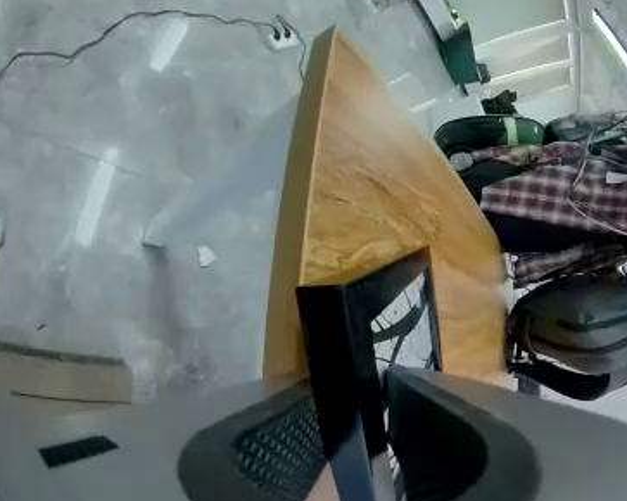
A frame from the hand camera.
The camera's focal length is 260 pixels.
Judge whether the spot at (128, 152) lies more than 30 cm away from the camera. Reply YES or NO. YES
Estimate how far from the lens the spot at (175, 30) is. About 78.0 cm
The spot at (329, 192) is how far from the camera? About 13.3 cm
